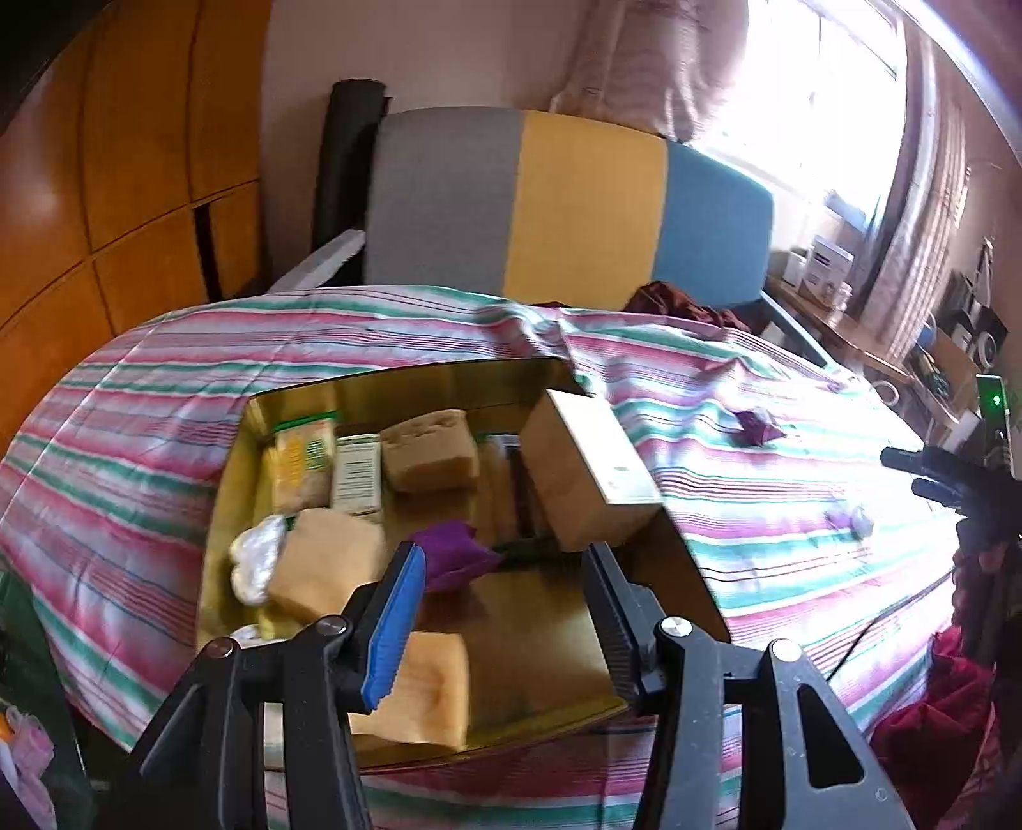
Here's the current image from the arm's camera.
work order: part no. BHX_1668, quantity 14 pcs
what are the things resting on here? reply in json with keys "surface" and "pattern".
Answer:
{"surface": "cloth", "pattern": "striped"}
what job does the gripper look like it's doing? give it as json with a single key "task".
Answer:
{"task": "picking up or placing items in a container"}
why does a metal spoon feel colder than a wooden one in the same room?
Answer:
metal conducts heat away from your hand faster than wood does, so it feels colder.
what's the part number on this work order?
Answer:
the part number is BHX_1668.
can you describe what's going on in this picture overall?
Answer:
a gripper with two black jaws is reaching over a shiny gold tray holding boxes, packets, sponge-like blocks and a purple item. the tray sits on a striped cloth, with a grey, yellow and blue backrest behind it. there's a bright window with curtains at the upper right and wooden panels on the left.
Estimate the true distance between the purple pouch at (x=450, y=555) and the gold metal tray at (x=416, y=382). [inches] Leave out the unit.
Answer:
6.6
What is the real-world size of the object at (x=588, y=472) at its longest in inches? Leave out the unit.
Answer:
4.3
